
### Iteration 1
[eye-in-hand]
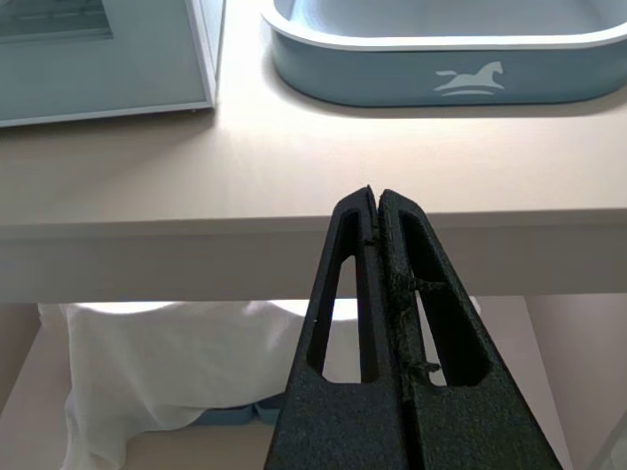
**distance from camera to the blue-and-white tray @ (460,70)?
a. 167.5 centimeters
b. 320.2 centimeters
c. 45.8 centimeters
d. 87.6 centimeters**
c

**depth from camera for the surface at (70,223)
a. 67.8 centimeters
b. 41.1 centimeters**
b

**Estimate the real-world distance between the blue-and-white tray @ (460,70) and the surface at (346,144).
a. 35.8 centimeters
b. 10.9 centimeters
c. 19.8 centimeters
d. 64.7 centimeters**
b

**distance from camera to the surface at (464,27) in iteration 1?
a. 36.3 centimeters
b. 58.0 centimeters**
b


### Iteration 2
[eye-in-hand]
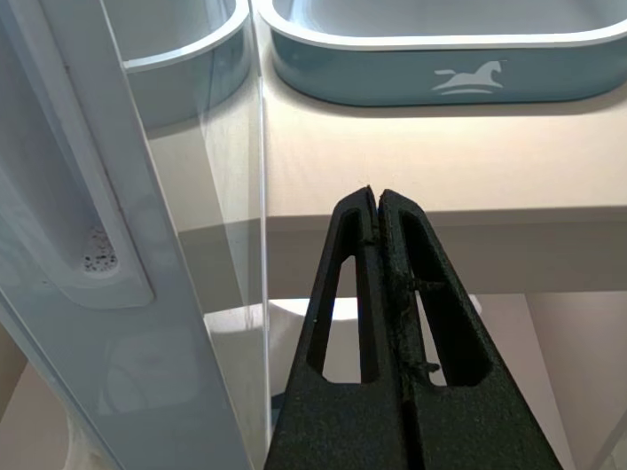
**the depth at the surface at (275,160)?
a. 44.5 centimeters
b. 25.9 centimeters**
a

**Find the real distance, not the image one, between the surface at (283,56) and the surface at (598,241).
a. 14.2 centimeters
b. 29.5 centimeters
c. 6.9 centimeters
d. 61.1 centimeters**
b


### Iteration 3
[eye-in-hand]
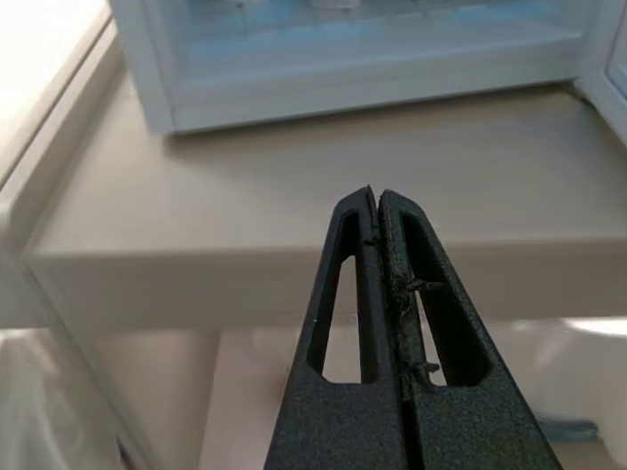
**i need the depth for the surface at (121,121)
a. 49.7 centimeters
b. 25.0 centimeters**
a

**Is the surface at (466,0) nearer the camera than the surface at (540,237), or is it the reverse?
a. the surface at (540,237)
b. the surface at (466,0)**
a

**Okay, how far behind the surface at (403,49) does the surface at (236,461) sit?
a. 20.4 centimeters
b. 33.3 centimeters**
b

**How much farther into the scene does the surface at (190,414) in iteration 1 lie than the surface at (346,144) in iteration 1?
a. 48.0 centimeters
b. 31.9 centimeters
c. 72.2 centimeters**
b

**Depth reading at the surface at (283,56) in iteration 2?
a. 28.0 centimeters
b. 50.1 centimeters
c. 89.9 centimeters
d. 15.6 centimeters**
b

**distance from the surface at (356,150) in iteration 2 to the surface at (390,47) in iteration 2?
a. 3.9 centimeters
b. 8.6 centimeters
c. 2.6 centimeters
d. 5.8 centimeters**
b

